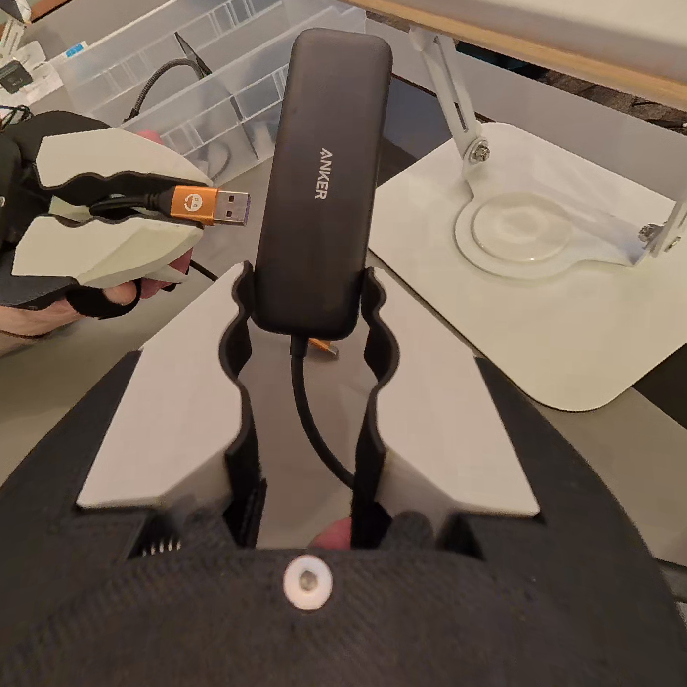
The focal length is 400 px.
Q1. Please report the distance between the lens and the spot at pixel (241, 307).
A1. Estimated at 4 inches.

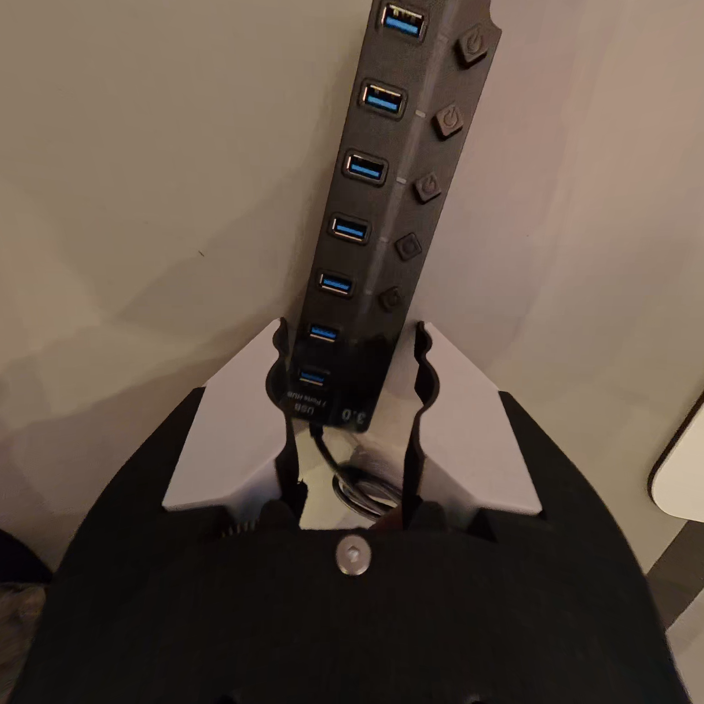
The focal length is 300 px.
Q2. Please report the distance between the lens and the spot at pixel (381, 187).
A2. Estimated at 4 inches.

